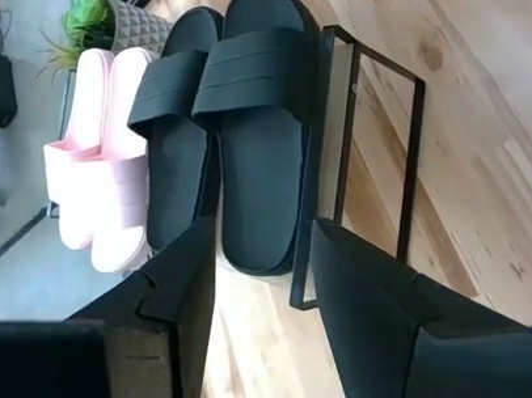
In a horizontally flipped copy of this image, which side of the pink slide at column 96, row 161 would the black slide at column 257, row 94 be on, left or right?
left
Is the pink slide at column 96, row 161's pixel column index in the image higher than the black slide at column 257, row 94's?
no
If objects in the photo were listed from top to bottom, which of the pink slide at column 96, row 161 or the black slide at column 257, row 94 would come later?
the pink slide
